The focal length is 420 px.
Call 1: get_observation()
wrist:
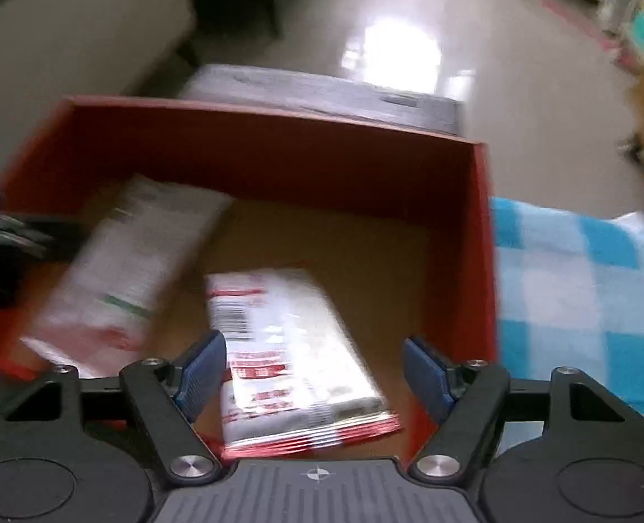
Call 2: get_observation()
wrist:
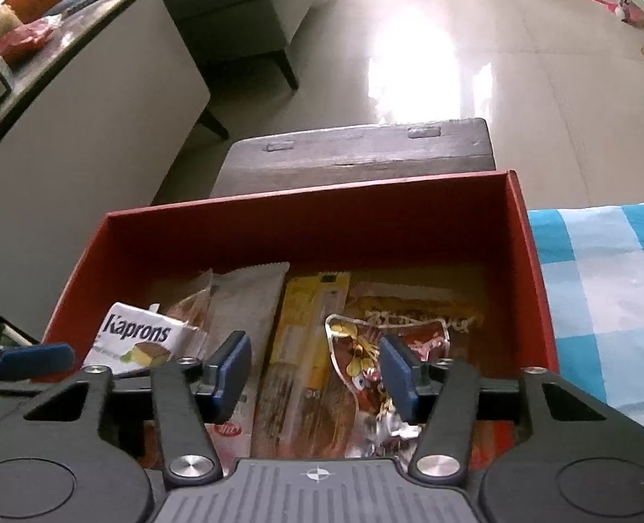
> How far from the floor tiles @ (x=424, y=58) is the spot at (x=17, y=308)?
About 940 mm
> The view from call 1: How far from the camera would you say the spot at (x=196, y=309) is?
About 229 mm
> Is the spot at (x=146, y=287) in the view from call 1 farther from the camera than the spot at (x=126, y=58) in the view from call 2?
No
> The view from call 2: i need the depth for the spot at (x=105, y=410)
About 72 mm
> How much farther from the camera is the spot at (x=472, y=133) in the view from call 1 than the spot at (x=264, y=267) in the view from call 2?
428 mm
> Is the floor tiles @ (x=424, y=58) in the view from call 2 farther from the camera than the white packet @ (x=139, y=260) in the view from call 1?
Yes
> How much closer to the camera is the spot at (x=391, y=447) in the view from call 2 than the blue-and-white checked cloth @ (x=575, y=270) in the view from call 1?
81 mm
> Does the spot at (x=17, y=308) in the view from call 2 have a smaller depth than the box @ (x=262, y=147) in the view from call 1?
No
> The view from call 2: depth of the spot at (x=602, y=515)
About 40 mm
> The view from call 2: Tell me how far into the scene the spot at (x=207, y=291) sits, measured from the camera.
About 258 mm
